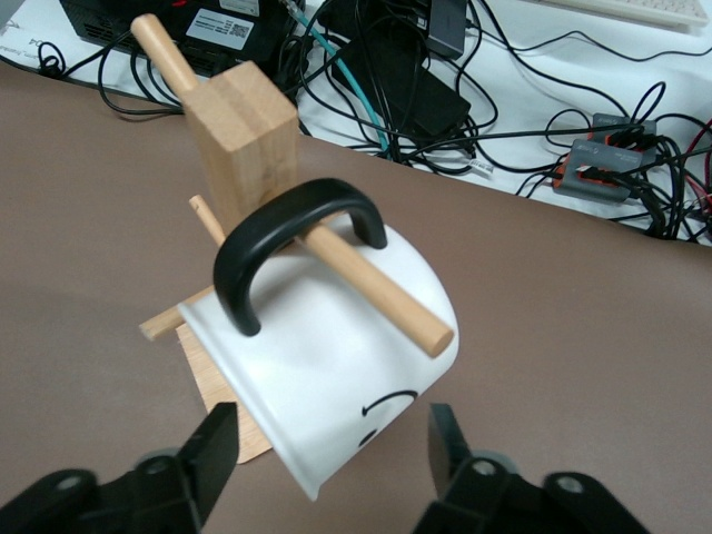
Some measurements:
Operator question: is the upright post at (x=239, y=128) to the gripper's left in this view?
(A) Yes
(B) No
A
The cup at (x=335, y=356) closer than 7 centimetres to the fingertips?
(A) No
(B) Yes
B
